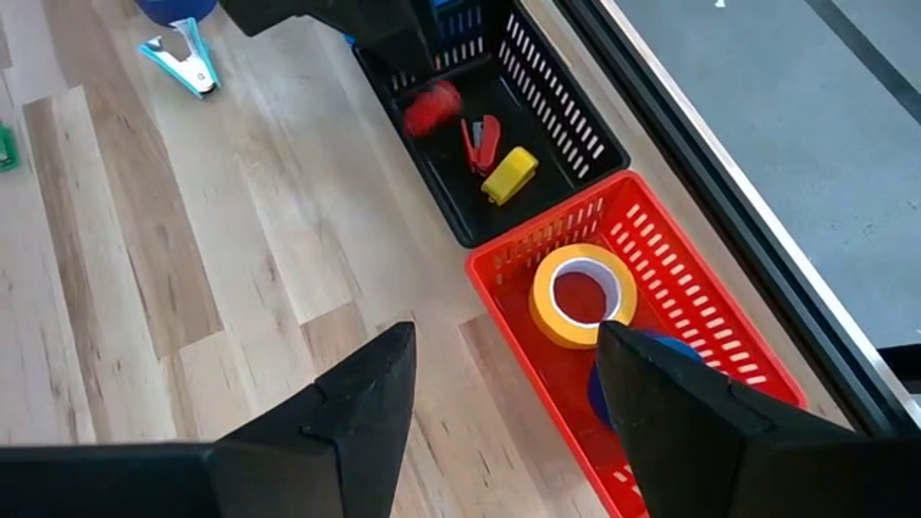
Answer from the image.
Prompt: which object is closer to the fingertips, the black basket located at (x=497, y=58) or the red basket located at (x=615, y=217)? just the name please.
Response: red basket

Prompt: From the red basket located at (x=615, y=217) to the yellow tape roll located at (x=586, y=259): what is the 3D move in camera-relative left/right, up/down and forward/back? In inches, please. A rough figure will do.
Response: left: 1 / down: 1 / back: 1

